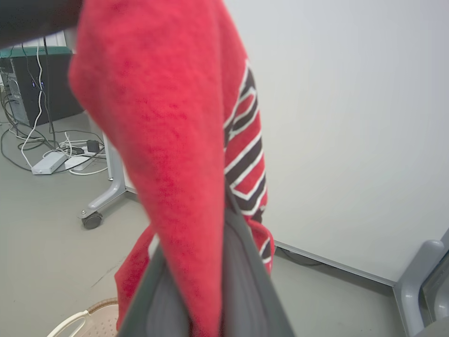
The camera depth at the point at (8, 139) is 130 centimeters.
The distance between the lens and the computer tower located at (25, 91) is 134 centimeters.
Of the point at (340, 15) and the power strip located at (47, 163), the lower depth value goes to the point at (340, 15).
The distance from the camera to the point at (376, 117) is 48 centimeters.
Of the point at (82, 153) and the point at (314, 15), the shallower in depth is the point at (314, 15).
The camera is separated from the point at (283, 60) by 50 centimeters.
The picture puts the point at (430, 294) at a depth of 58 centimeters.
